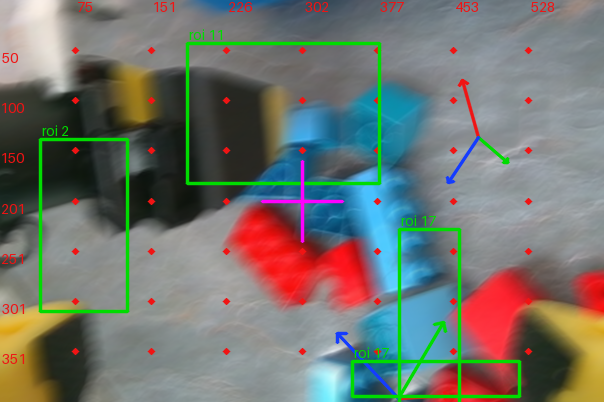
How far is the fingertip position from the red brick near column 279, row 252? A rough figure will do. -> 0.22 meters, roughly.
